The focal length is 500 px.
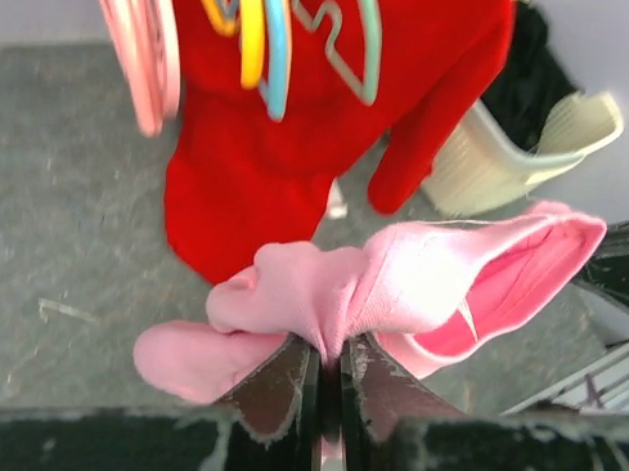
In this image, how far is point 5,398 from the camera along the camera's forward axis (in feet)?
1.725

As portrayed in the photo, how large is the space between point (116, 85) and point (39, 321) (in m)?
0.348

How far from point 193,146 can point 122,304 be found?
0.764 feet

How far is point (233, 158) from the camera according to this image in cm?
70.1

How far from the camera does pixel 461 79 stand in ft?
1.583

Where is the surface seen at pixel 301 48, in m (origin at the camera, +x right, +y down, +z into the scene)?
(-0.013, -0.195, 0.528)

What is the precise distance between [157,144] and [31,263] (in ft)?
0.734

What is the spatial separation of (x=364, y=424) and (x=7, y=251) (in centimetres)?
63.2

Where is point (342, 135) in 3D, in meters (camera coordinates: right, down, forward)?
(0.034, -0.117, 0.596)

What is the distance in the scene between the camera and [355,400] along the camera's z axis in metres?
0.081

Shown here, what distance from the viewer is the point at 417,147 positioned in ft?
1.891

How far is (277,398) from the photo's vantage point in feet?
0.267

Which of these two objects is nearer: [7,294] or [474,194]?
[7,294]

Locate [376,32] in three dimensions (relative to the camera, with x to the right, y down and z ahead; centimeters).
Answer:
(4.2, -13.8, 34.2)

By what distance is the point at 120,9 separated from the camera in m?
0.274

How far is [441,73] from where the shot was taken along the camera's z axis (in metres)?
0.483

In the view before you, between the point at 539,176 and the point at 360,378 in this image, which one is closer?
the point at 360,378

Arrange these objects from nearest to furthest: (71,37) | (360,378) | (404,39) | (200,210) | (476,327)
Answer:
(360,378), (476,327), (404,39), (200,210), (71,37)

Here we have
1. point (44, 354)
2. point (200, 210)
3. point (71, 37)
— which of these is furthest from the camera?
point (71, 37)

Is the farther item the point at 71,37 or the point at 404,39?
the point at 71,37

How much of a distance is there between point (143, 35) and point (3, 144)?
0.463 m

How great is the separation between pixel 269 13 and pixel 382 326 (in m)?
0.243

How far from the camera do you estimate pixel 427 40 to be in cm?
46.3
